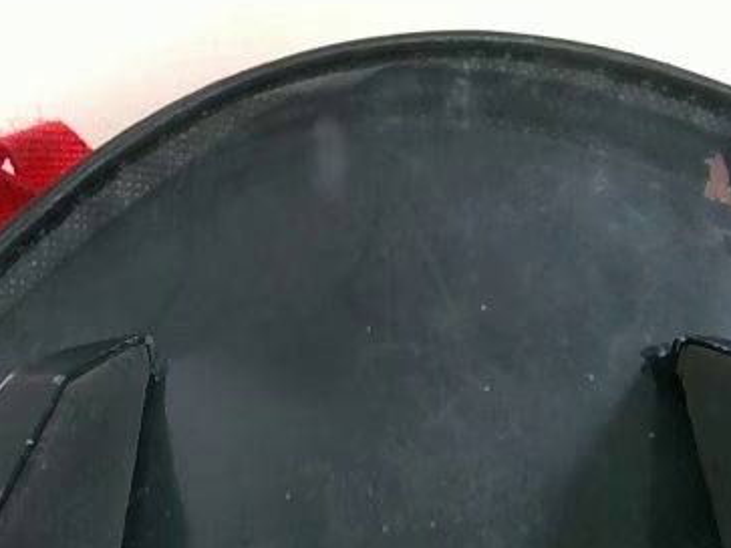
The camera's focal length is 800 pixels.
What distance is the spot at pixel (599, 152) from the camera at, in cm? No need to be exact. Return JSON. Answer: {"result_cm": 13}
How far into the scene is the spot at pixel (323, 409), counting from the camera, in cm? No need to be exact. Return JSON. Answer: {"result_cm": 10}
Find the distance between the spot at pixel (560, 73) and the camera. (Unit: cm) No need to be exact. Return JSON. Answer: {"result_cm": 13}
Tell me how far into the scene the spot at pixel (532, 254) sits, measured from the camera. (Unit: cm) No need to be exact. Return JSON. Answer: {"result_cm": 12}
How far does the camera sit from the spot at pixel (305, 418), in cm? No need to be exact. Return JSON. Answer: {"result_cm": 10}
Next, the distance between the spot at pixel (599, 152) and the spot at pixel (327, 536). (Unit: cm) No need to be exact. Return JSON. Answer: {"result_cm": 7}
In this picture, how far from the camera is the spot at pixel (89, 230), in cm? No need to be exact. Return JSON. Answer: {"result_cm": 11}
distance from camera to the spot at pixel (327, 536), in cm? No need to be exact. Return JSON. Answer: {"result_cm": 9}
